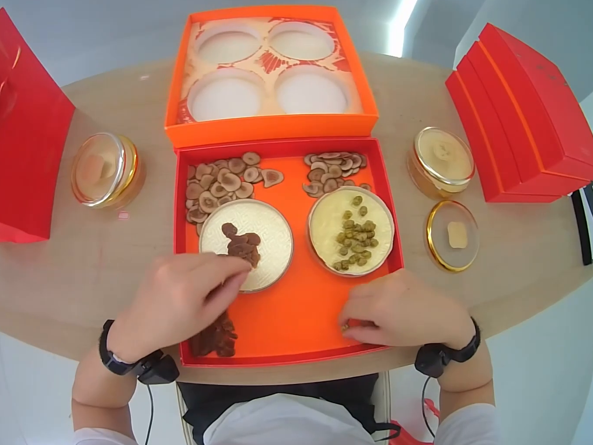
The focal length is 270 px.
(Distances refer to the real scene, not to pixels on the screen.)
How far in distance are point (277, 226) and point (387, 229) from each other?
147 millimetres

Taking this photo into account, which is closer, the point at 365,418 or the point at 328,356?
the point at 328,356

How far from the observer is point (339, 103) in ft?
1.268

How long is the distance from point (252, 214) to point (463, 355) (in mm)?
329

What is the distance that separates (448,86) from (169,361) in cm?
71.4

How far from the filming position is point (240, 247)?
1.056ft

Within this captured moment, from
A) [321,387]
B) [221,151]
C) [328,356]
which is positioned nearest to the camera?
[328,356]

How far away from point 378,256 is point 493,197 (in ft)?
0.930

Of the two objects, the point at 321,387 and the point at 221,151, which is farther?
the point at 321,387

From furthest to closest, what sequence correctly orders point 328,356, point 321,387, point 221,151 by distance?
point 321,387 → point 221,151 → point 328,356

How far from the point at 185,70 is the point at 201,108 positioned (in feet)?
0.260

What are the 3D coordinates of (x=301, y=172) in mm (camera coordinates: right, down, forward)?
(7, -73, 391)

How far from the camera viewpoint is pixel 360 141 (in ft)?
1.257

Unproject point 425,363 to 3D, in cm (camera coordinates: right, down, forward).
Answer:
(16.1, 17.4, 27.2)

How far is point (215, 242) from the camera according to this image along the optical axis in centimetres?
32.5

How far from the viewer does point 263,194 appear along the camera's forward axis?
37.8cm

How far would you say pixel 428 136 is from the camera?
0.386 metres

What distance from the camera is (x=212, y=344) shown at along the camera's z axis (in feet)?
1.045

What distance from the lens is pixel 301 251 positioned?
1.213 feet

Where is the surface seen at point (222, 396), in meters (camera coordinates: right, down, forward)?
(-0.134, 0.335, 0.423)

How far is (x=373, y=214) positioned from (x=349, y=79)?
0.743 feet

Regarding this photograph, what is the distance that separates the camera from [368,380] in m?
0.499
